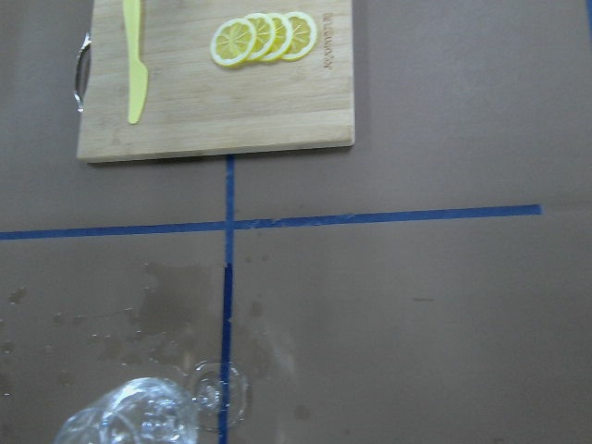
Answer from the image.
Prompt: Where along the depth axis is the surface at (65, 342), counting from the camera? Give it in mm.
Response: 488mm

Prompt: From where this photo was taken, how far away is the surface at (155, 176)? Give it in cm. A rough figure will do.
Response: 51cm

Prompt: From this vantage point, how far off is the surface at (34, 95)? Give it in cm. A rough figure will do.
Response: 56cm

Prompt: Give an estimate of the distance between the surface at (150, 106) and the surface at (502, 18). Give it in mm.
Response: 411mm

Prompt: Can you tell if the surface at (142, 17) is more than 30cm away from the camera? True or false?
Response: True

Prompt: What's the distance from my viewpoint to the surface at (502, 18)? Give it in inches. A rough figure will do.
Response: 18in

